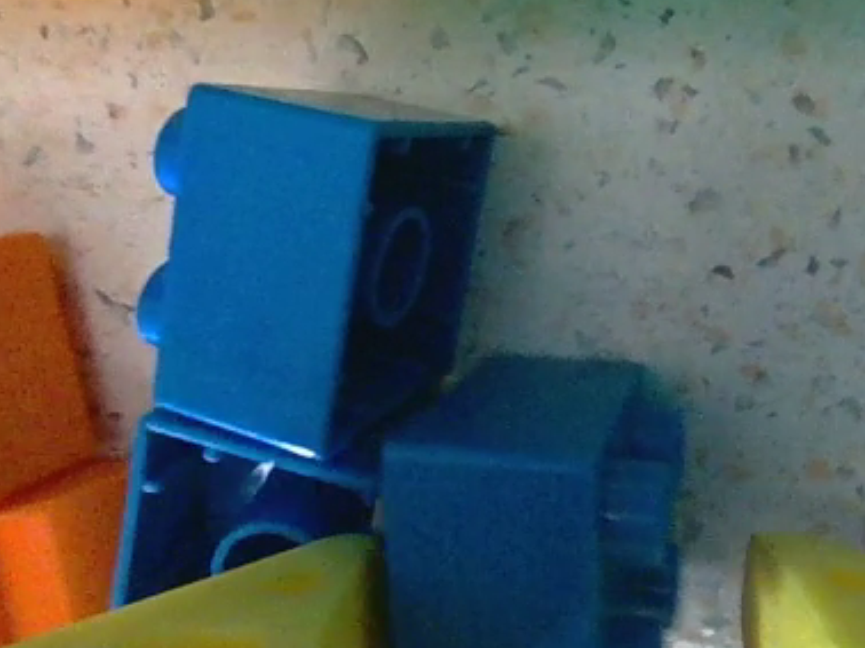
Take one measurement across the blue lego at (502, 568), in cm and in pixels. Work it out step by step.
Physical span ≈ 2.7 cm
Edges: (388, 565), (676, 575)
Span in pixels = √((676 - 388)² + (575 - 565)²) = 288 px
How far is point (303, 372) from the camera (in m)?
0.08
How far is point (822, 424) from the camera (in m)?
0.10
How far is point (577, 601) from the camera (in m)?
0.08
